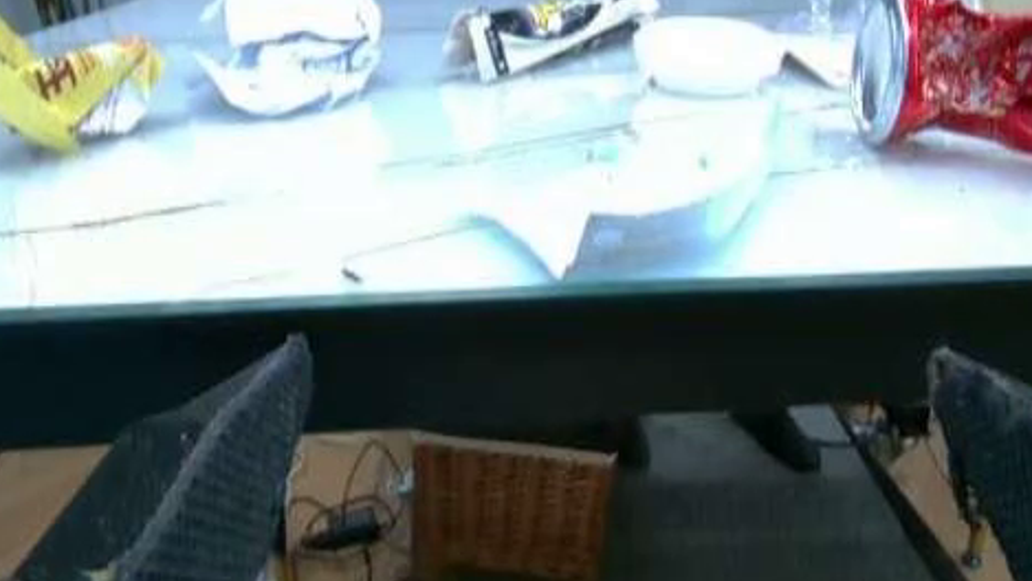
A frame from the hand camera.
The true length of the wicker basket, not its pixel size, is 28.9cm.
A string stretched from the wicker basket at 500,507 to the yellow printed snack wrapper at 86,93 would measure 80.4cm.
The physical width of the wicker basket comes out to 19.2cm.
